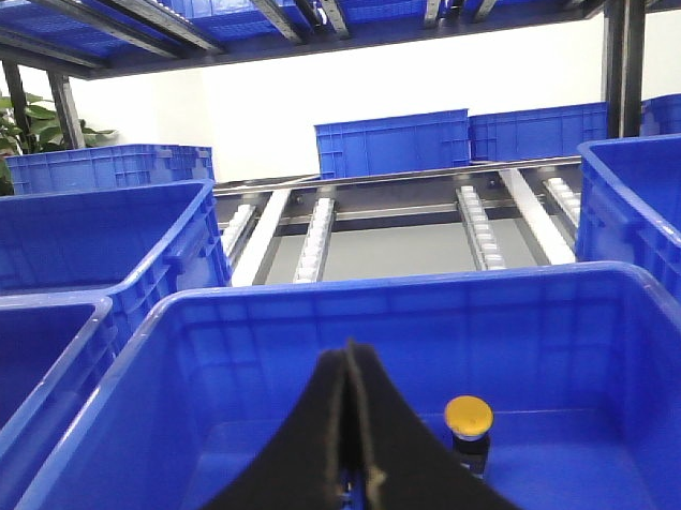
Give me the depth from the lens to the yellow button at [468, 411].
43.1 cm.
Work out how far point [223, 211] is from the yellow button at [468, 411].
81.9 cm.
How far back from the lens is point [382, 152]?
140.9 cm.
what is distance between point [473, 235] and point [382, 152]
59.9 cm.
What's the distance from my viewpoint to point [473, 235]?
87.3 cm.
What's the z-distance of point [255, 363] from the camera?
51.6 cm.
